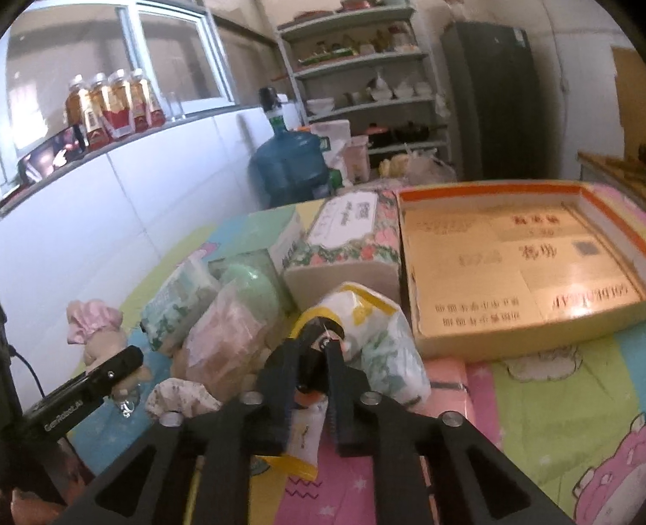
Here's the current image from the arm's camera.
Question: Estimate the camera's range to the spot at 500,179.
Answer: 1.5 m, roughly.

Question: how far apart the spot at 500,179 and the spot at 258,151
Answer: Roughly 1.6 m.

Question: Camera-to-spot at 258,151 range?
Answer: 0.9 m from the camera.

Question: Of the spot at 354,85 and the spot at 480,123, which has the smaller depth?
Answer: Looks like the spot at 480,123.

Question: Estimate depth: the spot at 463,158.
Answer: It's 1.8 m away.

